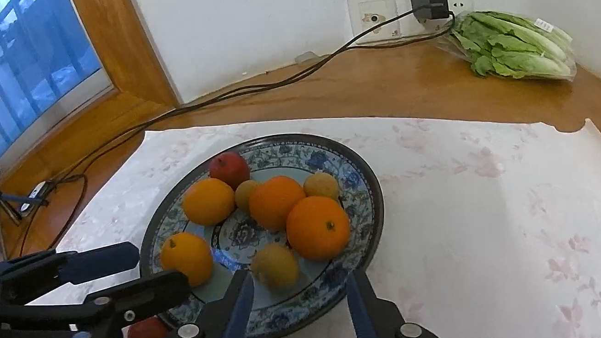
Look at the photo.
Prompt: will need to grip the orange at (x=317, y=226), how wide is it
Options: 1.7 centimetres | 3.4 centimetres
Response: 3.4 centimetres

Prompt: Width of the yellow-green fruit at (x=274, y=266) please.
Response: 2.6 centimetres.

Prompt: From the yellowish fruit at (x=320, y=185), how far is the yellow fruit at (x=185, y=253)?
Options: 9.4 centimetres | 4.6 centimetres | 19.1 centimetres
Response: 9.4 centimetres

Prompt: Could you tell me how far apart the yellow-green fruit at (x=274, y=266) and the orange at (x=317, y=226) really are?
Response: 3.1 centimetres.

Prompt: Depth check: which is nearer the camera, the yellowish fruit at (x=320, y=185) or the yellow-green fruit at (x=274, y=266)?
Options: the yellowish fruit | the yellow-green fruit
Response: the yellow-green fruit

